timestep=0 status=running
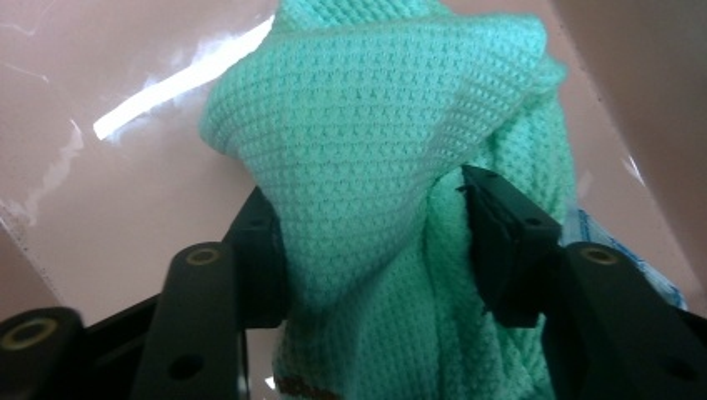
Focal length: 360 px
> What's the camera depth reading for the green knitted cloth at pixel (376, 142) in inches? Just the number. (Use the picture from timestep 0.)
2.6
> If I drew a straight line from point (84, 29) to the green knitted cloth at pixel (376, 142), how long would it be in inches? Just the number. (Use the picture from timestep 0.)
3.8
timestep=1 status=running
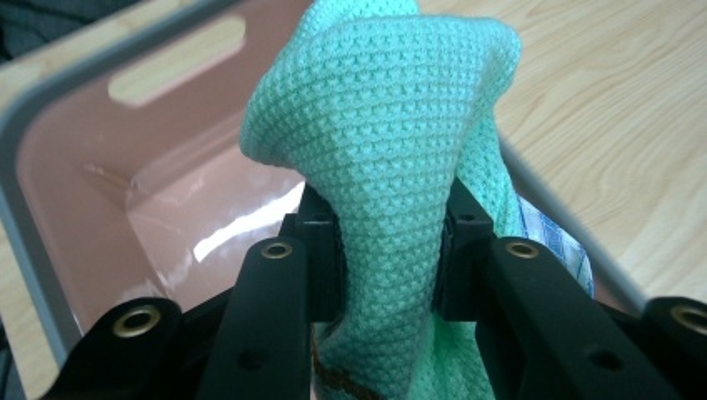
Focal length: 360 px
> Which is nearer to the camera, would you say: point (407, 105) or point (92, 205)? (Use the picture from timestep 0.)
point (407, 105)
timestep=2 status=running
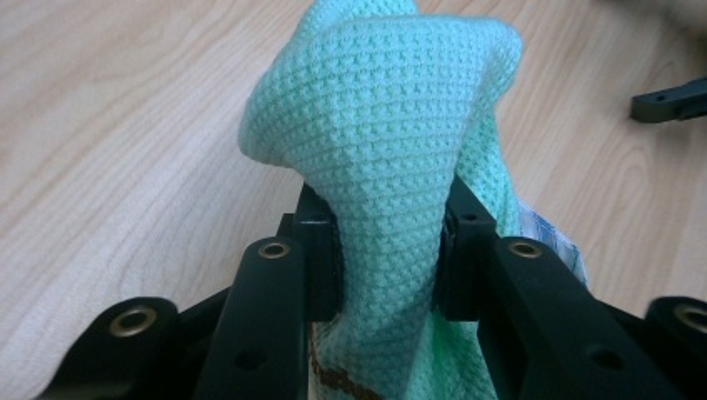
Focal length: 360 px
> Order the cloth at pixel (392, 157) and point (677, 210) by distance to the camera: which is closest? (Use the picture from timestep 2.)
cloth at pixel (392, 157)
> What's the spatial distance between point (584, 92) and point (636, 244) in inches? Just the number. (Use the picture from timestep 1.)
4.6
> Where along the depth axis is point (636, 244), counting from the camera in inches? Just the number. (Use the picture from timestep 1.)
9.2
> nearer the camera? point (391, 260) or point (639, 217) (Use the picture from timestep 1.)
point (391, 260)
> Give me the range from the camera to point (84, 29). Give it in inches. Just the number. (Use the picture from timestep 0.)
4.0
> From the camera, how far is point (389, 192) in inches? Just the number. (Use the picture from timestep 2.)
3.0
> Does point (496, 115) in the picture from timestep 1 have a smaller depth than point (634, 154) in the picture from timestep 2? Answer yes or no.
No.
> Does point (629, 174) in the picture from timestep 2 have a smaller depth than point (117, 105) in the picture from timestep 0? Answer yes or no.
No.
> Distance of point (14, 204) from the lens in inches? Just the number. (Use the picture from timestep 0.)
4.2
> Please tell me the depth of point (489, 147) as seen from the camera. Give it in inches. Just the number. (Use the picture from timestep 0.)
3.5
